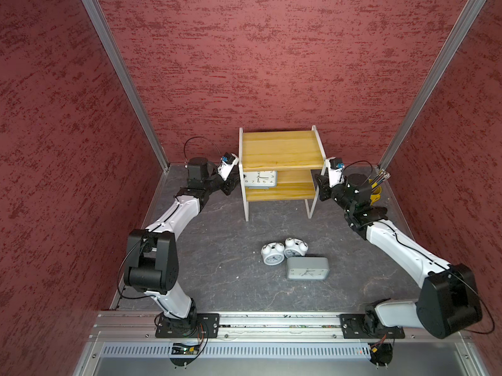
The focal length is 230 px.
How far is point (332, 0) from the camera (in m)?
0.71
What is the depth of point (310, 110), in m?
1.01
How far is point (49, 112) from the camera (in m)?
0.59
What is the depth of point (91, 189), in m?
0.74
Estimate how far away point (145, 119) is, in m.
1.02
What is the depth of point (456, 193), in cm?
79.3
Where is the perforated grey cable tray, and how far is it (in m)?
(359, 349), 0.720 m
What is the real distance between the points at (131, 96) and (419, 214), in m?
1.32
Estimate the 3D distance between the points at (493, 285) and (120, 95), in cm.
141.4
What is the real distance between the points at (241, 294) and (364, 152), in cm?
92.7
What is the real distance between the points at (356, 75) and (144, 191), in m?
1.05
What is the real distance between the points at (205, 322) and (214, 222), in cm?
39.0
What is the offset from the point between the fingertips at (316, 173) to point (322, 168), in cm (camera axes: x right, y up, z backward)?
0.8, 1.4, 5.0
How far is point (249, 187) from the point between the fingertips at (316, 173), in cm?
27.4
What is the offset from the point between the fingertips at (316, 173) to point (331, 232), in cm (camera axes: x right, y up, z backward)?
10.3, -24.8, -16.0
